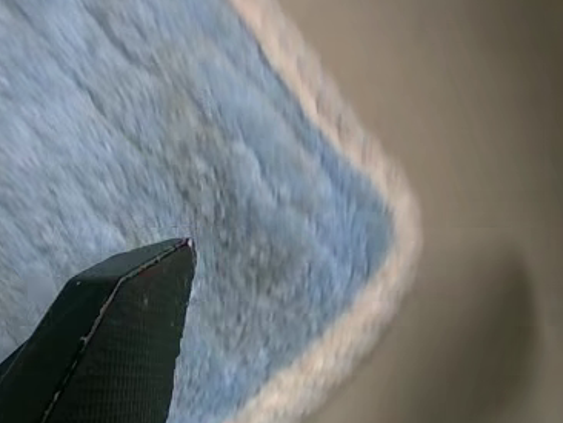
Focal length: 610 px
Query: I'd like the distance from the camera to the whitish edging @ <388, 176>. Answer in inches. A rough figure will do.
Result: 4 in
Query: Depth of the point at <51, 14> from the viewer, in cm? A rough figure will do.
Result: 12 cm
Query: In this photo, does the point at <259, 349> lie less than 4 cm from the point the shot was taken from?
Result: no
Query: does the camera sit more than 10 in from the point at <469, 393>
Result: no
